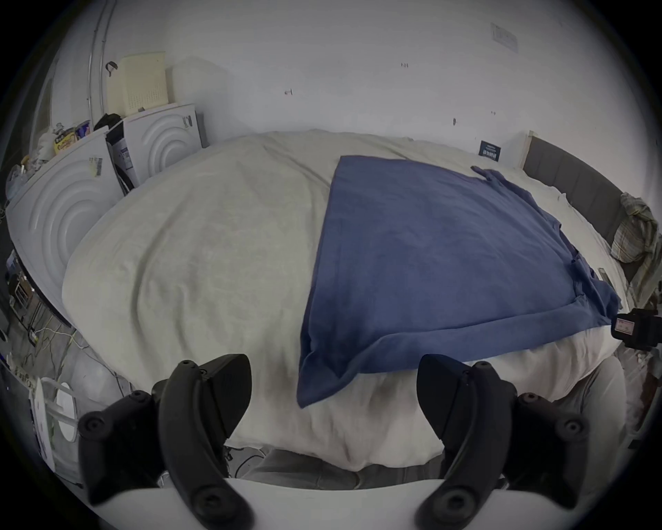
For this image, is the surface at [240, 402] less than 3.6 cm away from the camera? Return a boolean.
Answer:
False
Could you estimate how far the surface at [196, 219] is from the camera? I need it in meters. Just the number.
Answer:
0.258
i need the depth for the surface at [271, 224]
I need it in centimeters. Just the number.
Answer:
24.2
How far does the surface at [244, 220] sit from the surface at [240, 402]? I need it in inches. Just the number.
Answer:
9.1
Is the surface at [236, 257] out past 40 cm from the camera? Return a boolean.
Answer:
False
